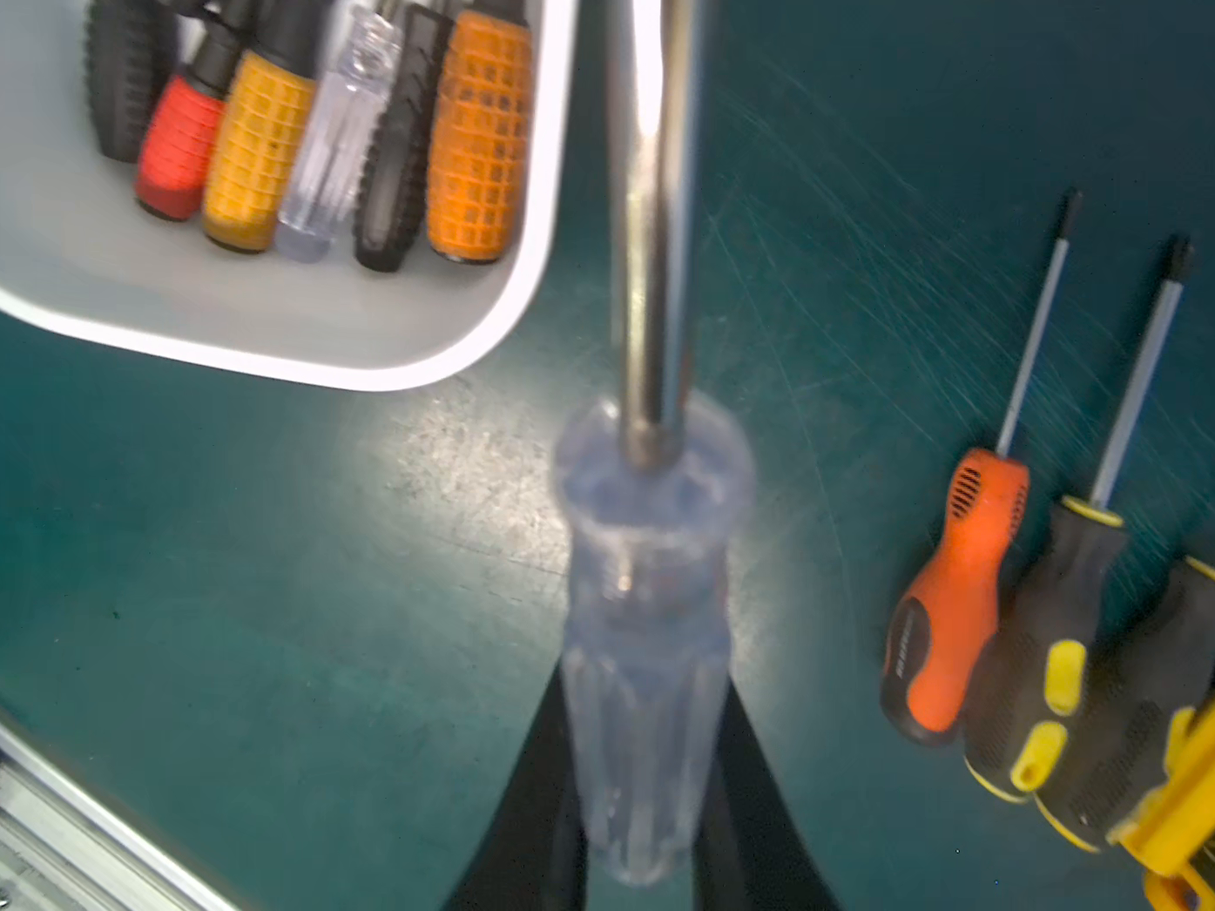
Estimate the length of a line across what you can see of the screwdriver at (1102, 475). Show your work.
Actual span ≈ 15.3 cm
Edges: (989, 790), (1188, 240)
Span in pixels = √((1188 - 989)² + (790 - 240)²) = 585 px
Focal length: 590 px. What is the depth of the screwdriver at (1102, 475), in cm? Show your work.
Distance = focal length · actual span / span in pixels = 590 · 15.3 / 585 = 15.4 cm
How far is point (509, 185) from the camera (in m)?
0.162
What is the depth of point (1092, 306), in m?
0.166
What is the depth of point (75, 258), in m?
0.156
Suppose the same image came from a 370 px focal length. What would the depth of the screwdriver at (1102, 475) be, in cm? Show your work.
Distance = focal length · actual span / span in pixels = 370 · 15.3 / 585 = 9.7 cm
